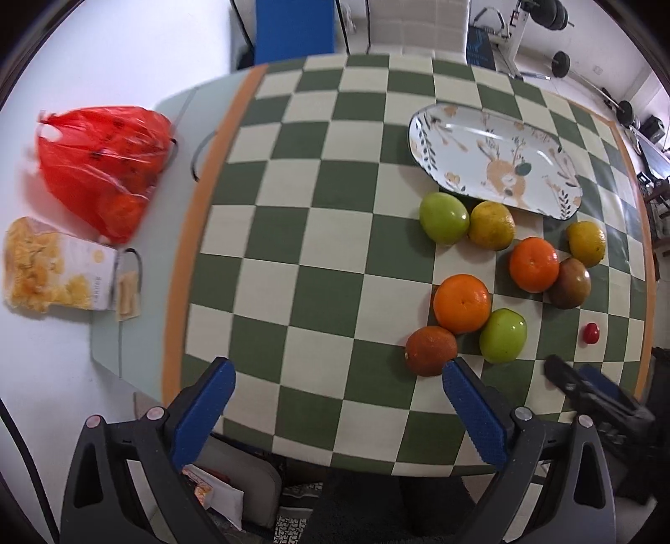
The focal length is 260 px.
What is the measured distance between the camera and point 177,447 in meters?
0.061

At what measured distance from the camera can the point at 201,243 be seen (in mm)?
333

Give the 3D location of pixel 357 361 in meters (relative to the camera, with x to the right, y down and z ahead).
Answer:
(0.023, 0.087, 0.279)

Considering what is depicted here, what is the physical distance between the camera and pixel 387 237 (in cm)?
29.0

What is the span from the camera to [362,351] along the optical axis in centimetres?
28.0

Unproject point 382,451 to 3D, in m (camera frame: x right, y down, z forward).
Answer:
(0.055, 0.202, 0.260)

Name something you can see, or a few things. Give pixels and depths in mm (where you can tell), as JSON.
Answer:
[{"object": "oval floral plate", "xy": [498, 159], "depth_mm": 270}, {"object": "snack packet", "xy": [55, 265]}, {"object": "dark fruit", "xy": [430, 350], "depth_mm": 225}, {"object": "red plastic bag", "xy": [100, 167]}]

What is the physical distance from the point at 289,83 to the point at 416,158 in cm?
29.0

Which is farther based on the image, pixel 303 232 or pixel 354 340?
pixel 303 232

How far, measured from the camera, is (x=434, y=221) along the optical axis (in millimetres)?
244

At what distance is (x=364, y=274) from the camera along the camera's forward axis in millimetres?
290

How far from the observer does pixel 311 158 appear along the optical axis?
0.321 metres

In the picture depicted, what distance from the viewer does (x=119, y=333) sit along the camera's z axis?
354 mm

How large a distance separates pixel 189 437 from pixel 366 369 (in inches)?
8.95

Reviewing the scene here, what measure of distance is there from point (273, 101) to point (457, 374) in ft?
1.518

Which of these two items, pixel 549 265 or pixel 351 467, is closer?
pixel 549 265

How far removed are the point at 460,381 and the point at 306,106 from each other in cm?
41.8

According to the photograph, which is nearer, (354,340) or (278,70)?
(354,340)
